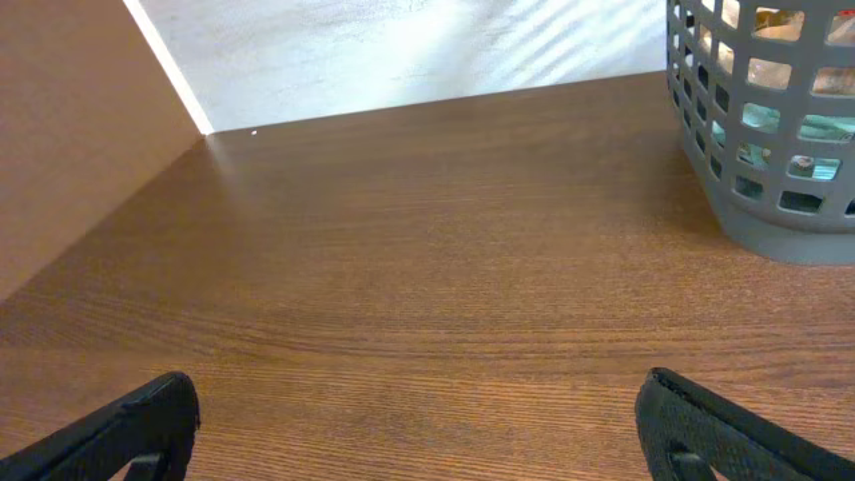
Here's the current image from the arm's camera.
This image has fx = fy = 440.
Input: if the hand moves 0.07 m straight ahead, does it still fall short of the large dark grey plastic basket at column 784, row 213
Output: yes
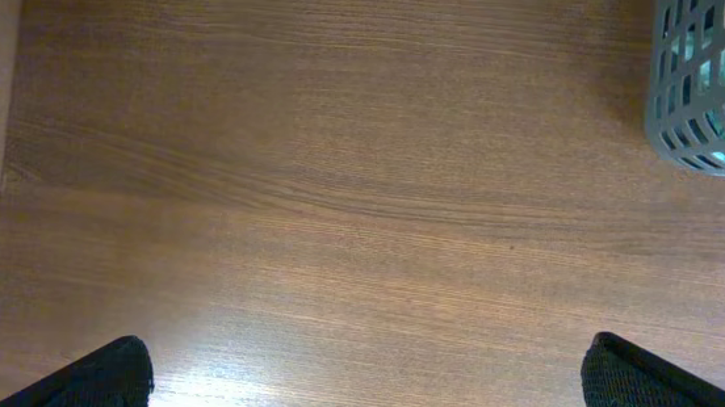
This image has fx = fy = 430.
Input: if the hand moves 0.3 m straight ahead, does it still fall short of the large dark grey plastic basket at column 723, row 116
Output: no
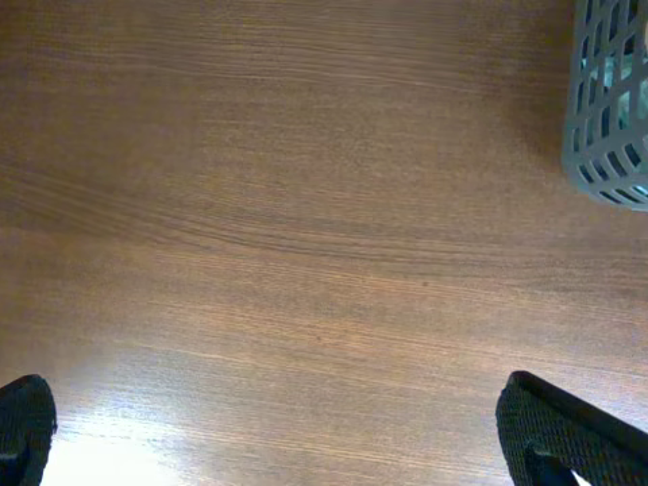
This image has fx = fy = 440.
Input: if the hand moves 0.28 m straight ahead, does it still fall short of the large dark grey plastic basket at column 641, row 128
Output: no
